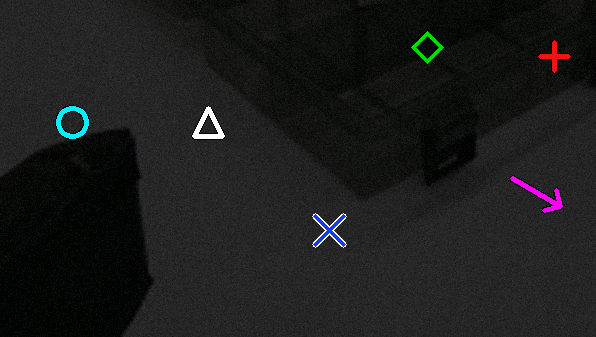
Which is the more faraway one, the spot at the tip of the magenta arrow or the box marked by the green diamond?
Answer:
The box marked by the green diamond.
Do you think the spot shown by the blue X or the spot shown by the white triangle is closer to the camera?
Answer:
The spot shown by the blue X.
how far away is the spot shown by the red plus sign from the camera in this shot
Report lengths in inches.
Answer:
~11.5 inches.
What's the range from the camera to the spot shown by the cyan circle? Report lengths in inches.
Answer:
~12.3 inches.
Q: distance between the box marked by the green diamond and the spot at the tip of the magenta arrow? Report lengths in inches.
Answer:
~4.6 inches.
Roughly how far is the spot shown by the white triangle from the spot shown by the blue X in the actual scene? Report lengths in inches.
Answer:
~3.4 inches.
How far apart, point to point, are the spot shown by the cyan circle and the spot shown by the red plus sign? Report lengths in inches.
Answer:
~8.6 inches.
